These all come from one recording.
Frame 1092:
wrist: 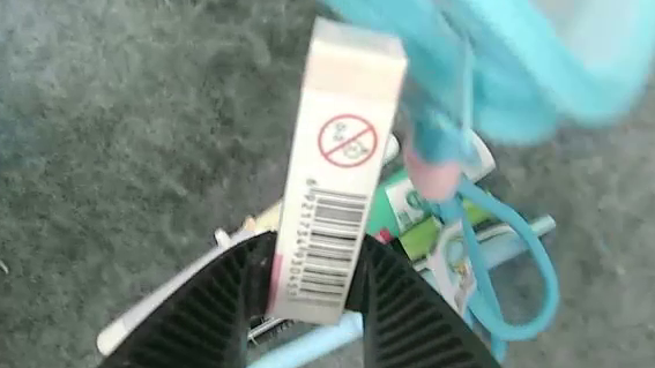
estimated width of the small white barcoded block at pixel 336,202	18 mm.
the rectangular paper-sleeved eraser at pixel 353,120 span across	18 mm.
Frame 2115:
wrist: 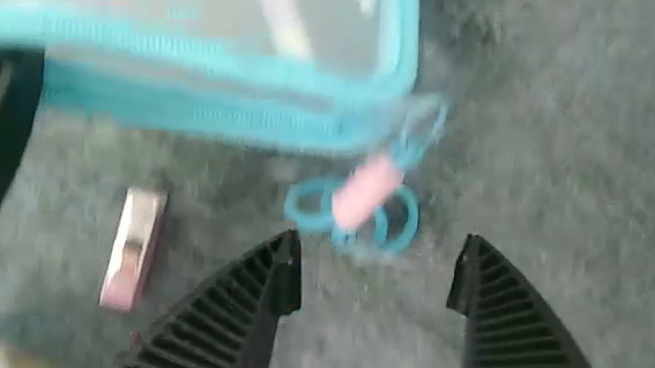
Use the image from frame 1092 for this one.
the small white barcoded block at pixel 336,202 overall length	67 mm.
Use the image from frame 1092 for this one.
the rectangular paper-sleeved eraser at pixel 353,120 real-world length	67 mm.
